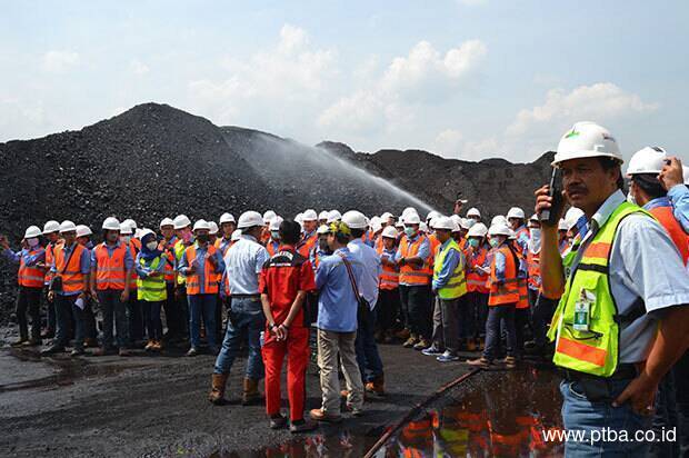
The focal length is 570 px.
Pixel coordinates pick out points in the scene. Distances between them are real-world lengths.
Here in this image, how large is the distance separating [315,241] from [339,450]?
6.06 m

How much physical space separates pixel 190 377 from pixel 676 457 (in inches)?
260

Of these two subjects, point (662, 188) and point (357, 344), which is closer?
point (662, 188)

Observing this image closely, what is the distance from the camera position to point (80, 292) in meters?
10.5

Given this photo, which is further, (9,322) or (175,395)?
(9,322)

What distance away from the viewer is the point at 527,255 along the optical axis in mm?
10836

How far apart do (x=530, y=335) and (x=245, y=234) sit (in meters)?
6.58

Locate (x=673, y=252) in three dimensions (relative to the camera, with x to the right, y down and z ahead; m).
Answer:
(1.36, 0.10, 2.35)

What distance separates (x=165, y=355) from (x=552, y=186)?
898 centimetres

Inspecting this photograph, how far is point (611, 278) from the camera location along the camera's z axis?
244 cm

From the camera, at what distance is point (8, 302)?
48.0ft

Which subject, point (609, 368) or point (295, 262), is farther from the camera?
point (295, 262)

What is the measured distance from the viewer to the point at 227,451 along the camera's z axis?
17.9 ft

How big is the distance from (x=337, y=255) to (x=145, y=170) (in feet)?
63.1

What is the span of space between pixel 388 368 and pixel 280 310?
3.41 m

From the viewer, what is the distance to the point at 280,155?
33.7 metres

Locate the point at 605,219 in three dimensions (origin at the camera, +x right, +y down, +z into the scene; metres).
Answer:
(1.18, -0.04, 2.57)

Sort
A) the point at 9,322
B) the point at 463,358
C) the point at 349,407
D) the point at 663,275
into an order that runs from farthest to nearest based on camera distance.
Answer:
the point at 9,322
the point at 463,358
the point at 349,407
the point at 663,275

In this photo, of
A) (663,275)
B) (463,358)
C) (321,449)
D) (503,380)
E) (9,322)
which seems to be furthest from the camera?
(9,322)

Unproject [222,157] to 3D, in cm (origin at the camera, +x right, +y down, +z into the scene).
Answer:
(-597, -351, 2777)

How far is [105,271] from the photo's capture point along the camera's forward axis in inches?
410

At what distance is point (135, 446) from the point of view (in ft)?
18.8

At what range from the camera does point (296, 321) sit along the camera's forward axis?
5965 millimetres
